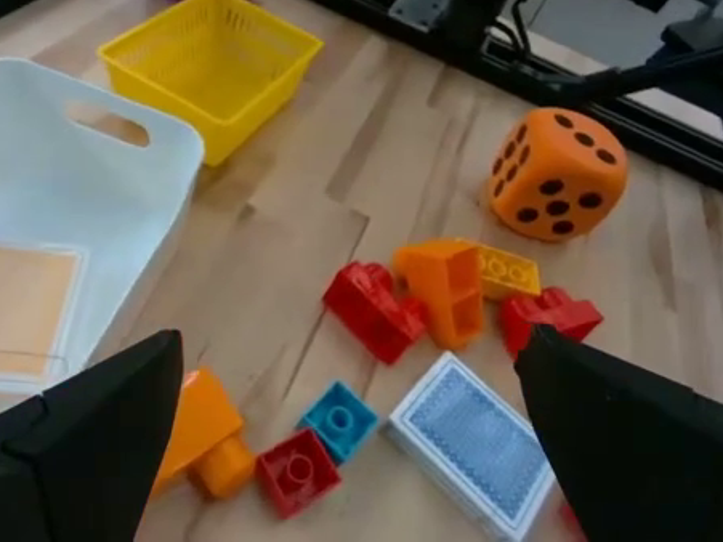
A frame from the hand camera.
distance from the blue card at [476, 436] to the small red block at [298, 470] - 4.2 inches.
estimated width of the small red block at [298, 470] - 1.5 inches.
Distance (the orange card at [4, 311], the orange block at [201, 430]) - 4.8 inches.
